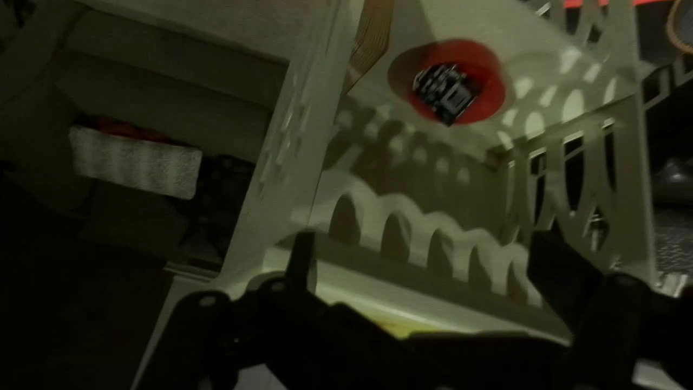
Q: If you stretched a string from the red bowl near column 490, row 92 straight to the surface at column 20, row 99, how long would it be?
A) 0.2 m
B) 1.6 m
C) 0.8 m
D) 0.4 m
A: B)
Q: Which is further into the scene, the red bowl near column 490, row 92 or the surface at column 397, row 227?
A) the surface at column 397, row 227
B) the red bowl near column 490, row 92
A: B)
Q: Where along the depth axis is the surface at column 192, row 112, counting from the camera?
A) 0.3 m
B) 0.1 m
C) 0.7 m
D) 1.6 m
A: D)
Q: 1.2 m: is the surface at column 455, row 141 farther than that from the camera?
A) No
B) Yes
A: A)
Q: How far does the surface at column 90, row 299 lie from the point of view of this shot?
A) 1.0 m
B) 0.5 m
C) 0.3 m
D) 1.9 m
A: D)
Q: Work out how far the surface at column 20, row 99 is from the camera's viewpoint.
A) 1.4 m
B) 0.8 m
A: A)
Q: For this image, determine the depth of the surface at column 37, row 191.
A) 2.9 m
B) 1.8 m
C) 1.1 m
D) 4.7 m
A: B)
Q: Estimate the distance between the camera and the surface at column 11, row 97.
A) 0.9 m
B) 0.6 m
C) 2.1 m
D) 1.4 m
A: D)
